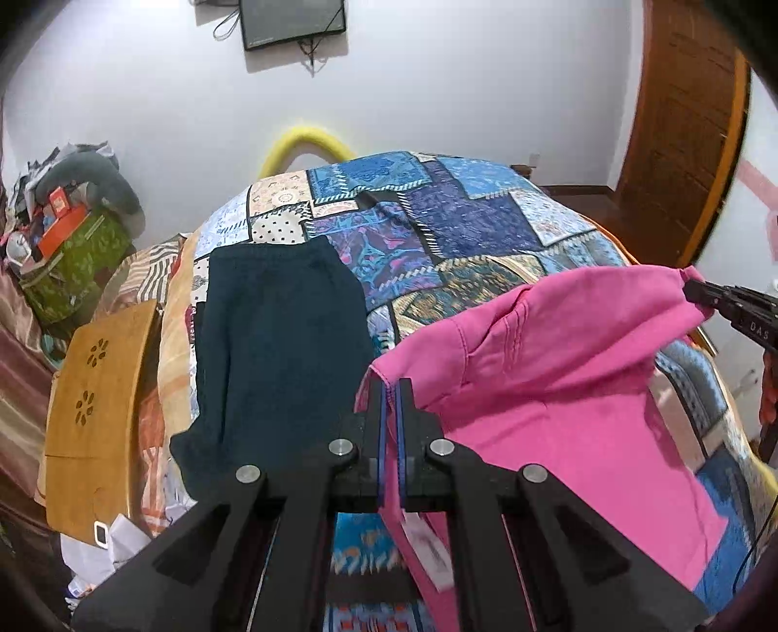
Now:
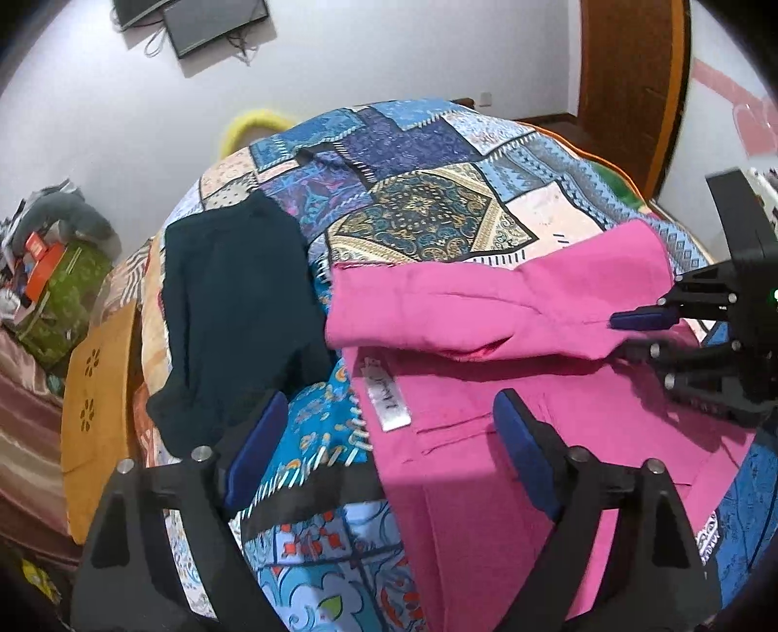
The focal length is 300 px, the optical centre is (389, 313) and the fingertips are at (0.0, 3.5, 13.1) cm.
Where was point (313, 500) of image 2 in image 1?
[372, 593]
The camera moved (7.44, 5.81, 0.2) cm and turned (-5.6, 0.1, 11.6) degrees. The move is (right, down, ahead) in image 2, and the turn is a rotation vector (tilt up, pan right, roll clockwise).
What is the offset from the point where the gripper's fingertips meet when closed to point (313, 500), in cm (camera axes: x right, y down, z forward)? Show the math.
Match in image 1: (372, 593)
Lens distortion: too large to triangulate
Depth ≈ 14.8 cm
Right of the camera ≈ -4.5 cm
Down from the camera ≈ 11.0 cm
Offset = (right, down, depth) − fingertips = (-4.5, 11.0, 14.8) − (0.0, 3.5, 13.1) = (-4.5, 7.5, 1.7) cm
Is that point where the fingertips would close? no
